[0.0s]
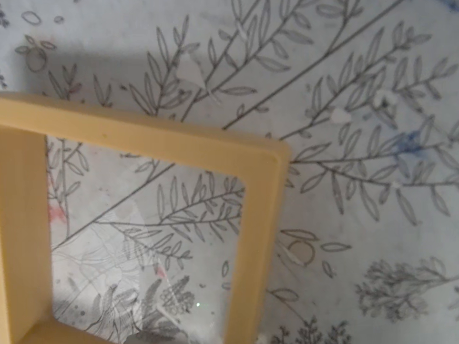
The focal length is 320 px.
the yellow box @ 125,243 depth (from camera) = 10.9 centimetres
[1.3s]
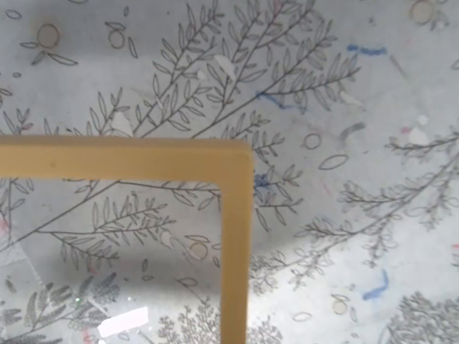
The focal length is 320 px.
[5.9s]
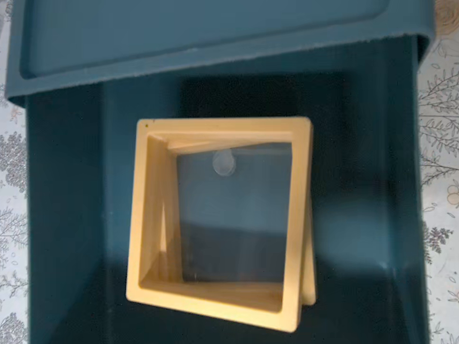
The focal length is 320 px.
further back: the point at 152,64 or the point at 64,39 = The point at 64,39
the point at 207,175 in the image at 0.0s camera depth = 9.6 centimetres
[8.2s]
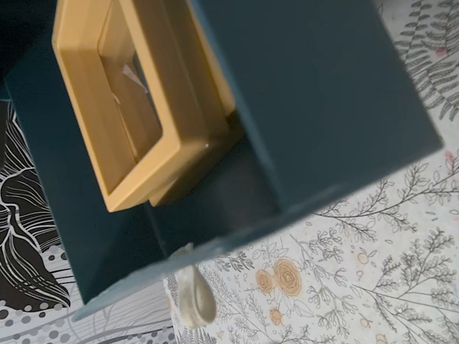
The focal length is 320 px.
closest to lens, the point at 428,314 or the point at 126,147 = The point at 126,147
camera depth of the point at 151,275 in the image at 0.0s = 10.8 centimetres
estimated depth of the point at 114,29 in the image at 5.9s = 15.2 centimetres
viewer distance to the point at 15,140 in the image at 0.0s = 9.9 centimetres
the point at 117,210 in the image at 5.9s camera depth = 21.5 centimetres
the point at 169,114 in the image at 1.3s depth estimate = 12.8 centimetres
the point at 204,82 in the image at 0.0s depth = 9.1 centimetres
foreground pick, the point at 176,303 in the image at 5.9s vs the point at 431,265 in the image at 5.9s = The point at 176,303 in the image at 5.9s
